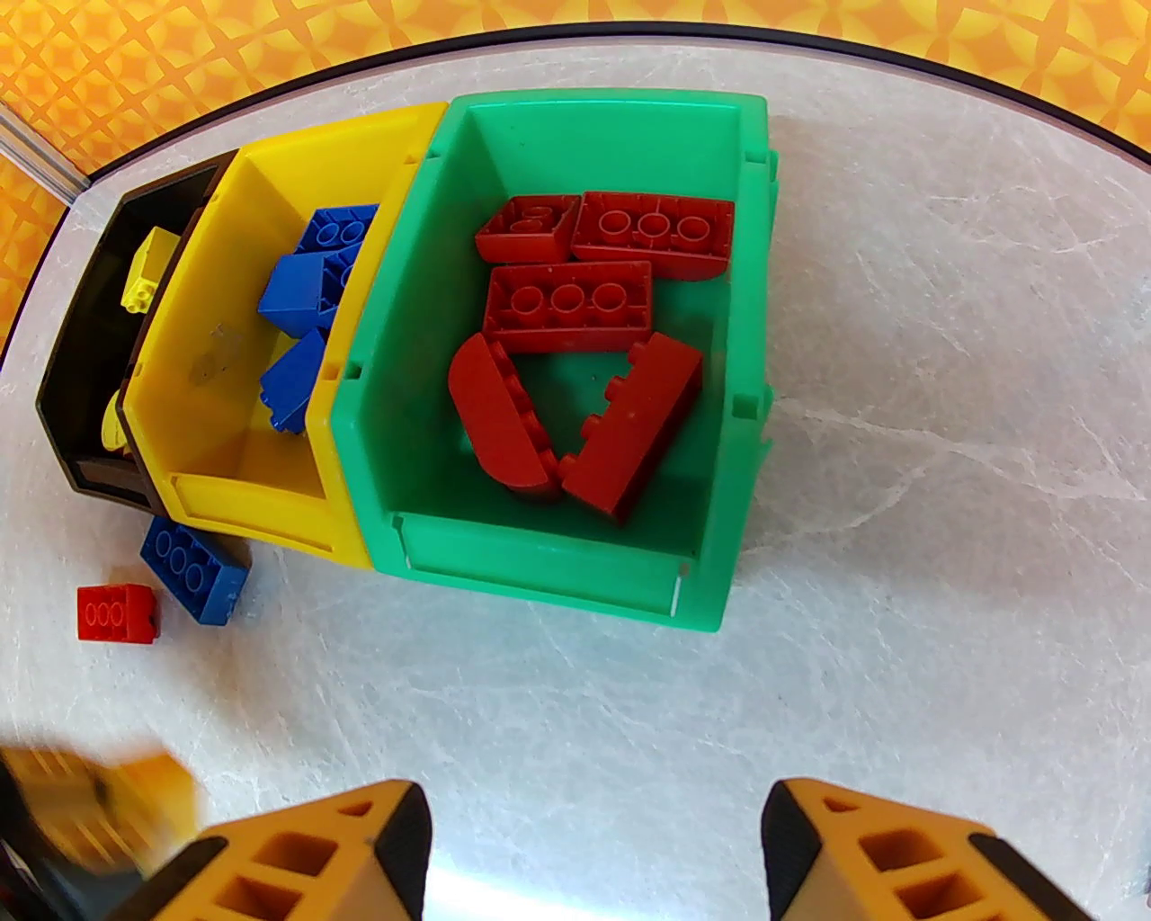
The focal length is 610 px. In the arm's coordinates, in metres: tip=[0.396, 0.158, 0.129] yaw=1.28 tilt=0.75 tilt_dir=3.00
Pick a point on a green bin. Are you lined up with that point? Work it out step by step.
Green bin: at (539, 561)
Where the gripper would land, going straight down: (636, 716)
Offset right in the image ≈ -0.027 m
Offset up in the image ≈ 0.051 m
Image right, in the arm's axes = (cos(yaw), sin(yaw)) = (cos(1.28), sin(1.28)) = (0.287, 0.958)
Image up, in the arm's axes = (-sin(yaw), cos(yaw)) = (-0.958, 0.287)
Move = offset right × image right + offset up × image up = -0.027 × (0.287, 0.958) + 0.051 × (-0.958, 0.287) = (-0.057, -0.011) m
Goal = tip + move = (0.396, 0.158) + (-0.057, -0.011) = (0.339, 0.147) m
Distance to move = √((-0.057)² + (-0.011)²) = 0.058 m
Lined up (within 0.02 m)? 0.058 ≥ 0.02, so no
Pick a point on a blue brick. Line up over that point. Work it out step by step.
Blue brick: at (193, 566)
Where the gripper would land, going straight down: (636, 716)
Offset right in the image ≈ -0.200 m
Offset up in the image ≈ 0.054 m
Image right, in the arm's axes = (cos(yaw), sin(yaw)) = (cos(1.28), sin(1.28)) = (0.287, 0.958)
Image up, in the arm's axes = (-sin(yaw), cos(yaw)) = (-0.958, 0.287)
Move = offset right × image right + offset up × image up = -0.200 × (0.287, 0.958) + 0.054 × (-0.958, 0.287) = (-0.109, -0.176) m
Goal = tip + move = (0.396, 0.158) + (-0.109, -0.176) = (0.287, -0.018) m
Distance to move = √((-0.109)² + (-0.176)²) = 0.207 m
Lined up already (within 0.02 m)? 0.207 ≥ 0.02, so no
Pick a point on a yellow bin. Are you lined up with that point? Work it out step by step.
Yellow bin: at (244, 487)
Where the gripper would land, going straight down: (636, 716)
Offset right in the image ≈ -0.146 m
Offset up in the image ≈ 0.081 m
Image right, in the arm's axes = (cos(yaw), sin(yaw)) = (cos(1.28), sin(1.28)) = (0.287, 0.958)
Image up, in the arm's axes = (-sin(yaw), cos(yaw)) = (-0.958, 0.287)
Move = offset right × image right + offset up × image up = -0.146 × (0.287, 0.958) + 0.081 × (-0.958, 0.287) = (-0.119, -0.117) m
Goal = tip + move = (0.396, 0.158) + (-0.119, -0.117) = (0.277, 0.041) m
Distance to move = √((-0.119)² + (-0.117)²) = 0.167 m
Lined up (within 0.02 m)? 0.167 ≥ 0.02, so no
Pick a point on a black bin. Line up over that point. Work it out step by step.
Black bin: at (84, 386)
Where the gripper would land, going straight down: (636, 716)
Offset right in the image ≈ -0.307 m
Offset up in the image ≈ 0.152 m
Image right, in the arm's axes = (cos(yaw), sin(yaw)) = (cos(1.28), sin(1.28)) = (0.287, 0.958)
Image up, in the arm's axes = (-sin(yaw), cos(yaw)) = (-0.958, 0.287)
Move = offset right × image right + offset up × image up = -0.307 × (0.287, 0.958) + 0.152 × (-0.958, 0.287) = (-0.234, -0.250) m
Goal = tip + move = (0.396, 0.158) + (-0.234, -0.250) = (0.162, -0.092) m
Distance to move = √((-0.234)² + (-0.250)²) = 0.342 m
Lined up already (within 0.02 m)? 0.342 ≥ 0.02, so no
